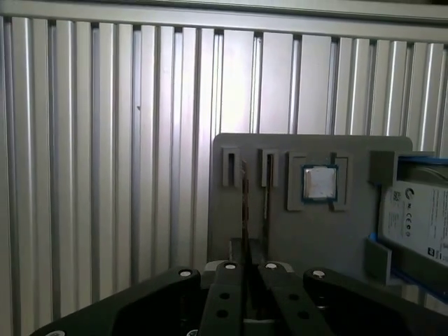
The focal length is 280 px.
Prompt: For a two-finger grasp, how wide is the small square silver processor chip at (319, 178), in cm? A rough figure will do. Return JSON.
Response: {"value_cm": 3}

Prompt: What is the direct line distance between the small square silver processor chip at (319, 178) and the grey parts holder at (311, 234), in cm? A rough figure will do. Return JSON.
Response: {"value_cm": 6}

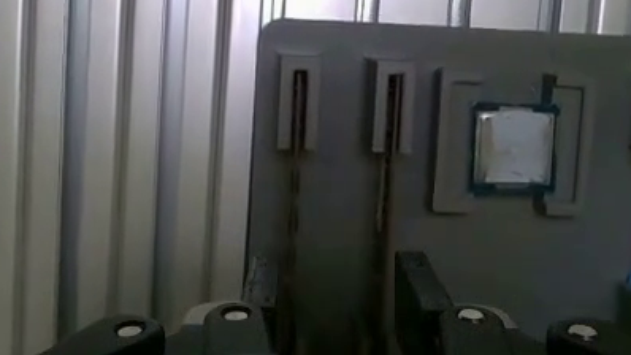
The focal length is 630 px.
Prompt: What is the direct line distance between the grey parts holder at (368, 170) and the small square silver processor chip at (512, 138), in cm? A rough figure will do. Return JSON.
Response: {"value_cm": 6}

